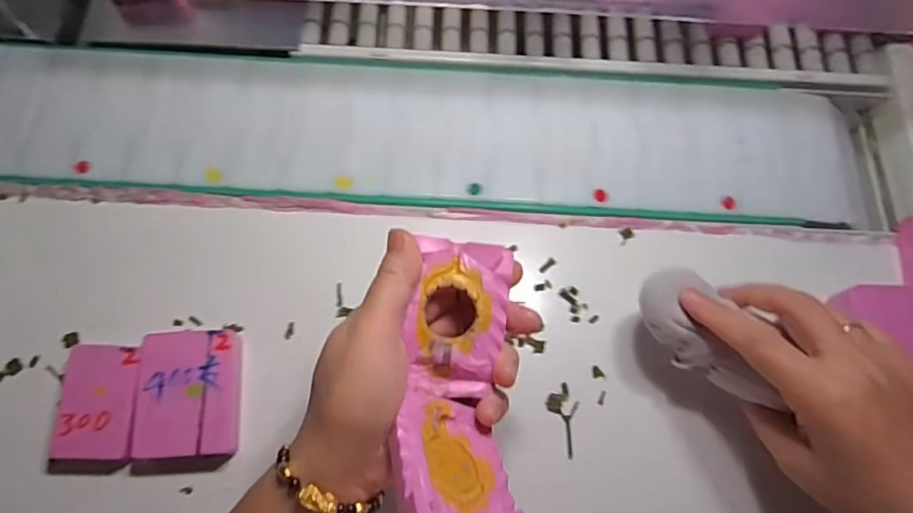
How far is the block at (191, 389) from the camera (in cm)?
35.4
